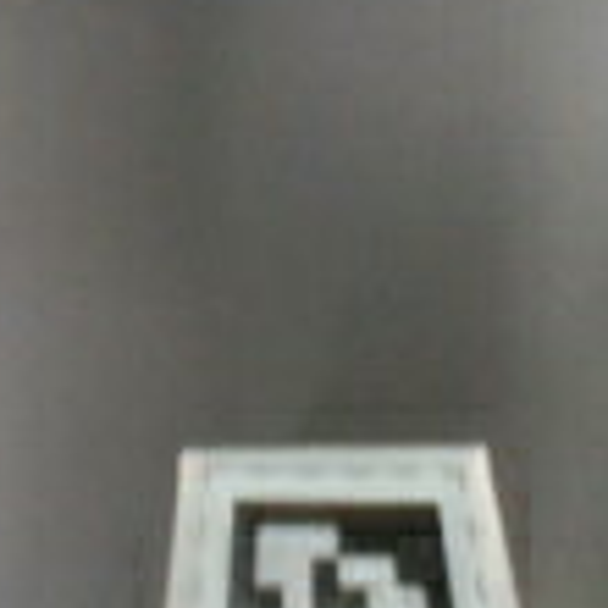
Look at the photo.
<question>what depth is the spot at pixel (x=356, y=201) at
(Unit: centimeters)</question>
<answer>12.6 cm</answer>
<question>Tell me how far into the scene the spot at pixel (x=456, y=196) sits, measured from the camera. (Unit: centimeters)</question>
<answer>12.6 cm</answer>
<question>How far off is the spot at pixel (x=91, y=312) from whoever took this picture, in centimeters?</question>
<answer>12.8 cm</answer>
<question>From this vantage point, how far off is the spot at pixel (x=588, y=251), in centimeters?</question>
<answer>12.9 cm</answer>
